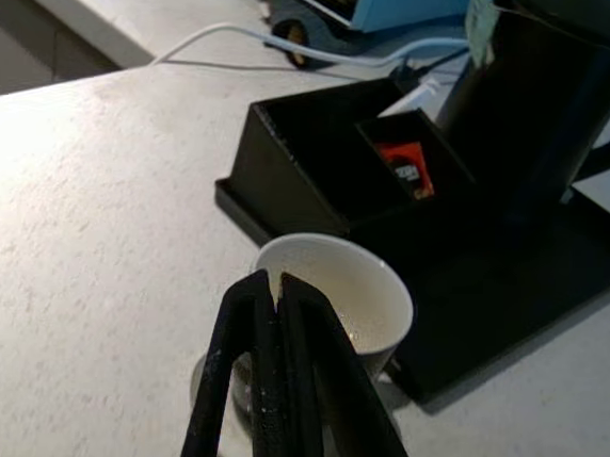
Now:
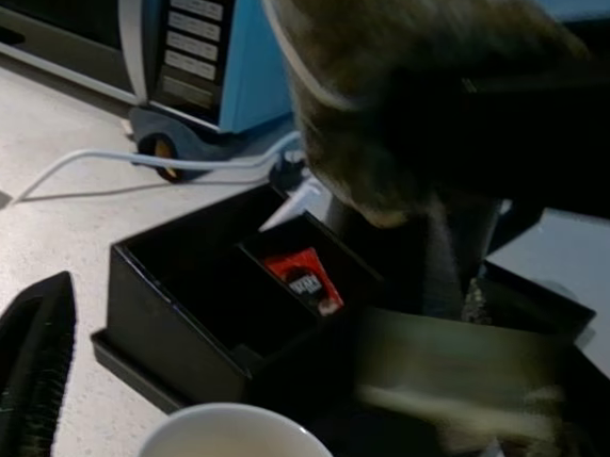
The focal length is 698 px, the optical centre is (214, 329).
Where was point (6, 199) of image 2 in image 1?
[150, 58]
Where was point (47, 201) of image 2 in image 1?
[184, 66]
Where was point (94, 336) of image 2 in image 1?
[218, 182]
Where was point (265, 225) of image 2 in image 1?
[382, 113]
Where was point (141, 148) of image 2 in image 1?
[275, 31]
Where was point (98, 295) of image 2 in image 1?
[224, 150]
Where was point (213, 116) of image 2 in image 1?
[348, 12]
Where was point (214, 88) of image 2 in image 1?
out of view
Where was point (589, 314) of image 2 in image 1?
out of view
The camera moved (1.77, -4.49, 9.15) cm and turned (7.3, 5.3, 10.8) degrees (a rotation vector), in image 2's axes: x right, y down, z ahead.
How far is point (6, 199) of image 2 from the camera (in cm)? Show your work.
Same point in image 1: (150, 58)
Lens distortion: small
Corrected for the turn = (150, 58) rotated by (-7.3, -5.3, -10.8) degrees = (48, 174)
Parallax in x = 48 − 6 = 42 px
Pixels from centre = 48 − 214 = -166 px
Depth = (focal length × move right − pixels from centre × move ahead) / parallax = (698 × 1.77 − (-166) × 9.15) / 42 = (1235.46 − (-1518.9)) / 42 = 2754.36 / 42 = 65.6 cm
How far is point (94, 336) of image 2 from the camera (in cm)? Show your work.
Same point in image 1: (218, 182)
Lens distortion: small
Corrected for the turn = (218, 182) rotated by (-7.3, -5.3, -10.8) degrees = (135, 280)
Parallax in y = 280 − 336 = -56 px
Pixels from centre = 280 − 329 = -49 px
Depth = (focal length × move down − pixels from centre × move ahead) / parallax = (698 × (-4.49) − (-49) × 9.15) / (-56) = (-3134.02 − (-448.35)) / (-56) = -2685.67 / (-56) = 48.0 cm
